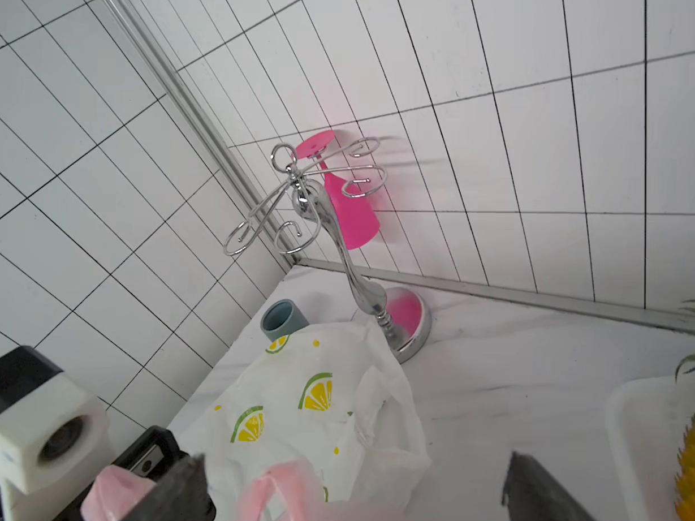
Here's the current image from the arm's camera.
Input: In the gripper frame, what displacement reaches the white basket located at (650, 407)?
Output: Right 255mm, down 166mm, forward 183mm
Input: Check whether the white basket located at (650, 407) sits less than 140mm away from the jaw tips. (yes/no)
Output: No
